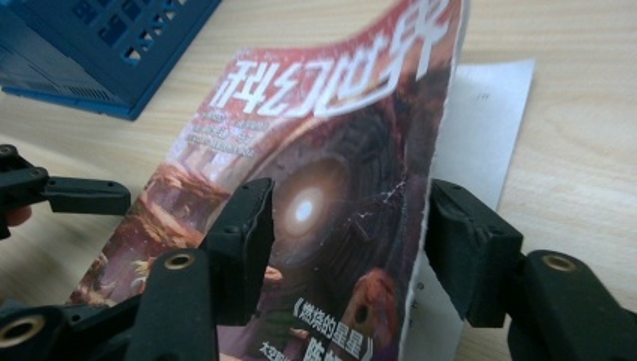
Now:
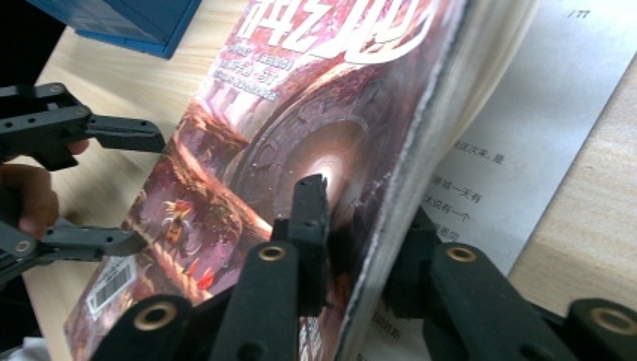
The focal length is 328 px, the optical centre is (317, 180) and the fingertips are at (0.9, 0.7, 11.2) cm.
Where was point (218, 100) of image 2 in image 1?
[194, 160]
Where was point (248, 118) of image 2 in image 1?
[228, 173]
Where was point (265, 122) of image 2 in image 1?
[245, 175]
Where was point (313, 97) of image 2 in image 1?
[289, 147]
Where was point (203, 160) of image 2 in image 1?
[180, 216]
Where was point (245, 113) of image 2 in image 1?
[225, 170]
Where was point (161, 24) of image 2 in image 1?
[131, 88]
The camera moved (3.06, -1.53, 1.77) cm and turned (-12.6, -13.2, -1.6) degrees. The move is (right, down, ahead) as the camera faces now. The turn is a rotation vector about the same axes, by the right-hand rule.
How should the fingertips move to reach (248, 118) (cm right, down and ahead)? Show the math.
Match in image 1: (228, 173)
Lens distortion: small
Without the rotation = (228, 173) rotated by (12.6, 13.2, 1.6) degrees = (306, 99)
Disparity in x = 306 - 248 = 58 px
Pixels from centre = 306 - 317 = -11 px
Depth = (focal length * move right - pixels from centre * move ahead) / disparity = (328 * 3.06 - (-11) * 1.77) / 58 = (1003.68 - (-19.47)) / 58 = 1023.15 / 58 = 17.6 cm
Right of the camera = (x - centre x) * depth / focal length = (248 - 317) * 17.6 / 328 = -3.7 cm
Down from the camera = (y - centre y) * depth / focal length = (118 - 180) * 17.6 / 328 = -3.3 cm
From the fingertips = (right, down, depth) - fingertips = (-3.7, -3.3, 17.6) - (0.9, 0.7, 11.2) = (-4.6, -4.0, 6.4) cm
If I closed now, would that point be between the fingertips? no
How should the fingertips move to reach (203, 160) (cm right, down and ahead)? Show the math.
Match in image 1: (180, 216)
Lens distortion: small
Without the rotation = (180, 216) rotated by (12.6, 13.2, 1.6) degrees = (263, 141)
Disparity in x = 263 - 203 = 60 px
Pixels from centre = 263 - 317 = -54 px
Depth = (focal length * move right - pixels from centre * move ahead) / disparity = (328 * 3.06 - (-54) * 1.77) / 60 = (1003.68 - (-95.58)) / 60 = 1099.26 / 60 = 18.3 cm
Right of the camera = (x - centre x) * depth / focal length = (203 - 317) * 18.3 / 328 = -6.4 cm
Down from the camera = (y - centre y) * depth / focal length = (160 - 180) * 18.3 / 328 = -1.1 cm
From the fingertips = (right, down, depth) - fingertips = (-6.4, -1.1, 18.3) - (0.9, 0.7, 11.2) = (-7.3, -1.8, 7.1) cm
If I closed now, would that point be between the fingertips? no
